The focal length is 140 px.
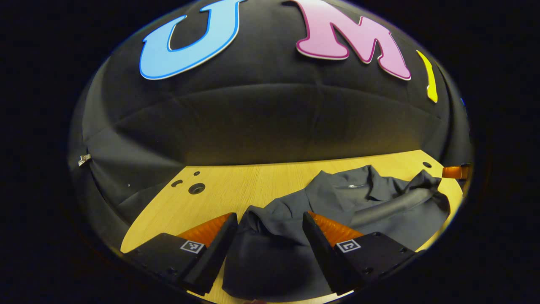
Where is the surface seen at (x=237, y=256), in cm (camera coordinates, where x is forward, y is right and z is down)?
(14.8, -5.2, 18.7)

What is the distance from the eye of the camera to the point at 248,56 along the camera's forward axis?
0.20 metres

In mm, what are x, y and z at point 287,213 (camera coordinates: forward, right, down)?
(231, 34, 132)

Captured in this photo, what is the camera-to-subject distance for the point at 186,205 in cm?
26.7

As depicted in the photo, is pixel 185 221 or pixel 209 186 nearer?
pixel 185 221

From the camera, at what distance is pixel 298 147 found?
0.36 metres

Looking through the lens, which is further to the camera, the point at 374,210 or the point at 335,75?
the point at 335,75

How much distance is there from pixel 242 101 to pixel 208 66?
123 millimetres

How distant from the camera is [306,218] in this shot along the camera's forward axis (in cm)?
12.8

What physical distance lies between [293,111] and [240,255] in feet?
1.09

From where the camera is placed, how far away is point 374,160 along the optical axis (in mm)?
355

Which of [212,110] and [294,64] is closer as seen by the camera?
[294,64]

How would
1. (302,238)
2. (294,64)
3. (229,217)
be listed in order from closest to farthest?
(229,217), (302,238), (294,64)

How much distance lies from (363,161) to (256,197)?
1.162 ft

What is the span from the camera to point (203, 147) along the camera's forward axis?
14.08 inches

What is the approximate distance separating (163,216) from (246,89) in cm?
39.8

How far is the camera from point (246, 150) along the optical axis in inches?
14.45

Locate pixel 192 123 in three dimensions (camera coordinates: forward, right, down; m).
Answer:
(0.299, -0.199, -0.083)

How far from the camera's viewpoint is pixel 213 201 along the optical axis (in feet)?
0.93

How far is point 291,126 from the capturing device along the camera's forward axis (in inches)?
12.28

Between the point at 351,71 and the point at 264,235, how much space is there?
1.354 ft

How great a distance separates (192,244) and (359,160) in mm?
463

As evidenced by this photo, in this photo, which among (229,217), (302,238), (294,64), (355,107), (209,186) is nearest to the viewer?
(229,217)
